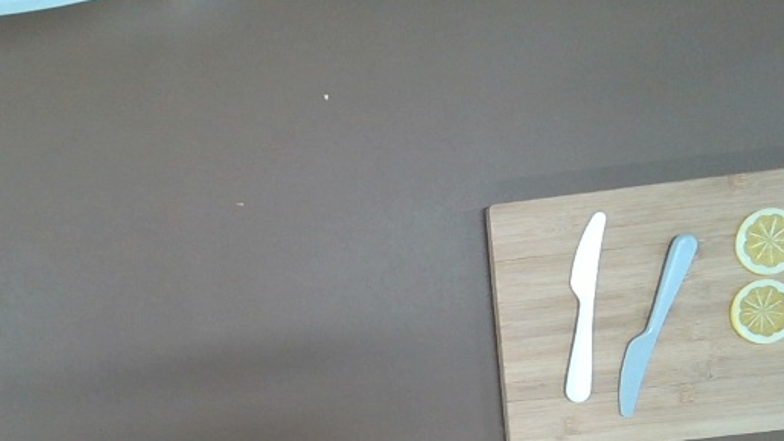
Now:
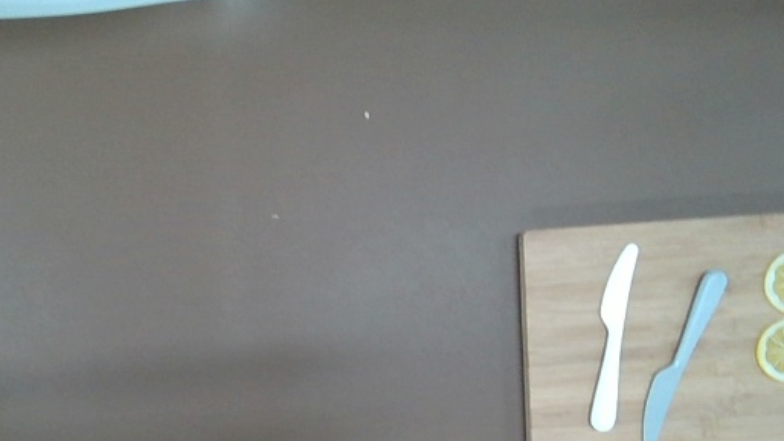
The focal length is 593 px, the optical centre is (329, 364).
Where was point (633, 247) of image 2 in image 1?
[601, 215]
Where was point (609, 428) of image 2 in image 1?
[585, 398]
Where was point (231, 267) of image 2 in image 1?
[200, 258]
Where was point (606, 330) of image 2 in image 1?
[577, 300]
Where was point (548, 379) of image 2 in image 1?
[522, 352]
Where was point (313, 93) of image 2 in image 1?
[271, 78]
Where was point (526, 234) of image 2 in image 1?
[492, 207]
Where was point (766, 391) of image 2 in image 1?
[742, 353]
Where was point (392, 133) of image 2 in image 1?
[353, 113]
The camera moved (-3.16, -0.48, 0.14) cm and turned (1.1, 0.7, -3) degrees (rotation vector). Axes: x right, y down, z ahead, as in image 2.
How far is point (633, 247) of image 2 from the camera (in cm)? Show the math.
In image 1: (601, 215)
Lens distortion: small
Without the rotation = (601, 215) rotated by (-1.1, -0.7, 3) degrees = (598, 242)
Disparity in x = 598 - 633 = -35 px
Pixels from centre = 598 - 329 = 269 px
Depth = (focal length * move right - pixels from centre * move ahead) / disparity = (593 * (-3.16) - 269 * 0.14) / (-35) = (-1873.88 - 37.66) / (-35) = -1911.54 / (-35) = 54.6 cm
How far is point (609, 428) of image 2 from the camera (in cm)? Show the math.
In image 1: (585, 398)
Lens distortion: small
Without the rotation = (585, 398) rotated by (-1.1, -0.7, 3) degrees = (574, 422)
Disparity in x = 574 - 609 = -35 px
Pixels from centre = 574 - 329 = 245 px
Depth = (focal length * move right - pixels from centre * move ahead) / disparity = (593 * (-3.16) - 245 * 0.14) / (-35) = (-1873.88 - 34.3) / (-35) = -1908.18 / (-35) = 54.5 cm
